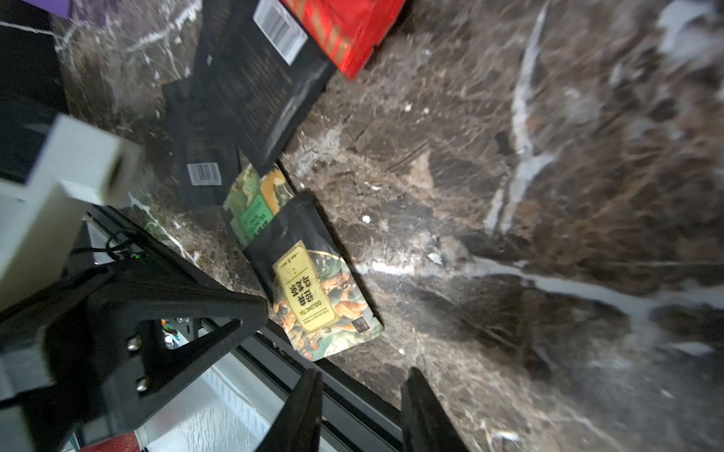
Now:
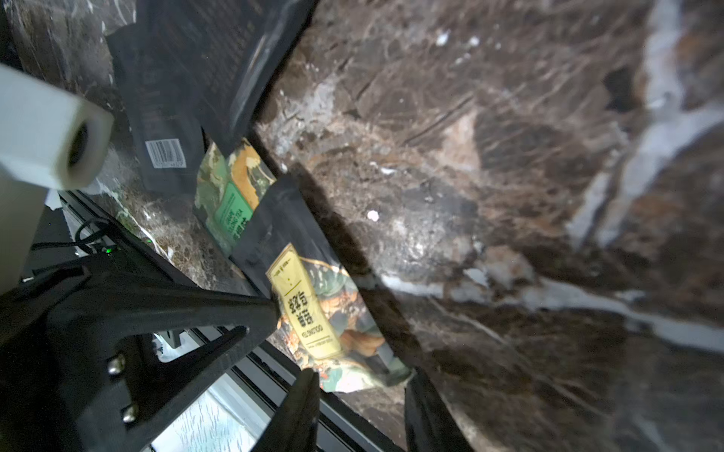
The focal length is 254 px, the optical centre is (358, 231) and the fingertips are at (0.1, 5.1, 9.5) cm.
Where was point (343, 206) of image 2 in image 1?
[345, 213]
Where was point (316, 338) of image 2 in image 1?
[313, 312]
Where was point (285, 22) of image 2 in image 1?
[308, 90]
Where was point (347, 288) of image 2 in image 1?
[343, 271]
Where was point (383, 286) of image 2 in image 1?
[373, 270]
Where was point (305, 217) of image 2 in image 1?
[316, 221]
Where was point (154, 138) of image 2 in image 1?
[196, 161]
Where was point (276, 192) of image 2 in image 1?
[295, 203]
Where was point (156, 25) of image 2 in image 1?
[212, 82]
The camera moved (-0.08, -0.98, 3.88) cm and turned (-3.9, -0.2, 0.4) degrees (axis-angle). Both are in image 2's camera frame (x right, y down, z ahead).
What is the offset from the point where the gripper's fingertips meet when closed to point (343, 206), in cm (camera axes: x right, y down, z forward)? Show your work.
In image 1: (345, 213)
Lens distortion: small, but non-square pixels can throw off triangulation
Depth: about 10.1 cm
Right of the camera = (x - centre x) * depth / focal length = (343 - 358) * 10.1 / 254 = -0.6 cm
Down from the camera = (y - centre y) * depth / focal length = (206 - 231) * 10.1 / 254 = -1.0 cm
Offset = (right, down, depth) - fingertips = (-0.6, -1.0, 10.1) - (0.1, 5.1, 9.5) = (-0.7, -6.1, 0.6) cm
Between the fingers? no
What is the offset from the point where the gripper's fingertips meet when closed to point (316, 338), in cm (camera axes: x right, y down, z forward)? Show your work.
In image 1: (313, 312)
Lens distortion: small
Corrected for the turn = (313, 312) rotated by (3.9, 0.2, -0.4) degrees = (315, 294)
Disparity in y = 294 - 338 = -44 px
Pixels from centre = 294 - 231 = 63 px
Depth = (focal length * move down - pixels from centre * move ahead) / disparity = (254 * (-0.98) - 63 * 3.88) / (-44) = (-248.92 - 244.44) / (-44) = -493.36 / (-44) = 11.2 cm
Right of the camera: about -1.8 cm
Down from the camera: about 4.4 cm
Offset = (right, down, depth) - fingertips = (-1.8, 4.4, 11.2) - (0.1, 5.1, 9.5) = (-1.9, -0.7, 1.7) cm
Between the fingers? no
